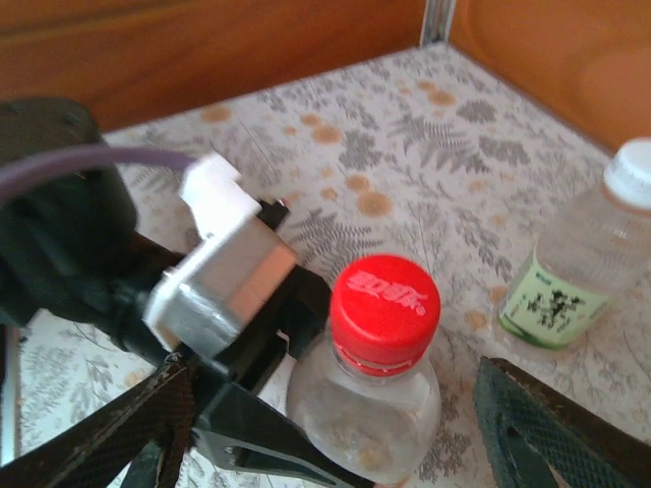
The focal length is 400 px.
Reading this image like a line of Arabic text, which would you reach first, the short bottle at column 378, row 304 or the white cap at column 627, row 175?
the white cap
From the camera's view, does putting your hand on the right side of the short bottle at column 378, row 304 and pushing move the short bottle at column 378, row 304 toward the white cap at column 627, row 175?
no
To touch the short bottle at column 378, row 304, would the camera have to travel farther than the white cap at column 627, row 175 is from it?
no
